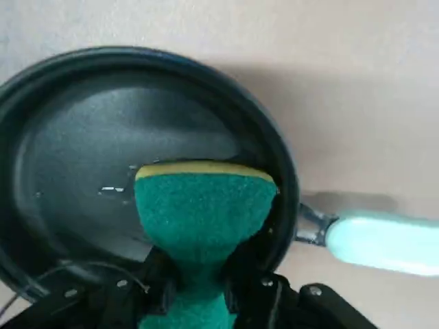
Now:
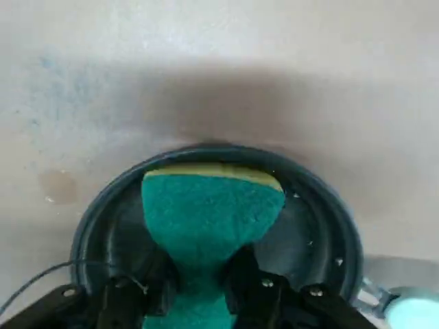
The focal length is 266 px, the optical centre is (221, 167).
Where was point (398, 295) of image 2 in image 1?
[337, 218]
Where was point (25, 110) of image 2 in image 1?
out of view
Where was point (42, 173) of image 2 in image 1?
out of view
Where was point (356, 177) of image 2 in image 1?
[289, 96]
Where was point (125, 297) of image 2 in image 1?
on the gripper
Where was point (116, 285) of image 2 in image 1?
on the gripper
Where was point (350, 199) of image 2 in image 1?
[286, 122]
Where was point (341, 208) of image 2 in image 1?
[264, 118]
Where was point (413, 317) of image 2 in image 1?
[353, 240]
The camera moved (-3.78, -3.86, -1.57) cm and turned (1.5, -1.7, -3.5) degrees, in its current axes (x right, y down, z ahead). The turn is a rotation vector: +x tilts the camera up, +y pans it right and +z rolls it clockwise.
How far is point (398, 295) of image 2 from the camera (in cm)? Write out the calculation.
Match in image 1: (337, 218)
Lens distortion: small
Without the rotation = (337, 218) rotated by (-1.5, 1.7, 3.5) degrees = (344, 233)
Disparity in y = 233 - 295 = -62 px
Pixels from centre = 233 - 167 = 66 px
Depth = (focal length * move down - pixels from centre * move ahead) / disparity = (266 * (-3.86) - 66 * (-1.57)) / (-62) = (-1026.76 - (-103.62)) / (-62) = -923.14 / (-62) = 14.9 cm
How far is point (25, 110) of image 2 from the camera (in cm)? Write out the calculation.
Match in image 1: out of view, so can't triangulate
Depth by eye ≈ 14.0 cm
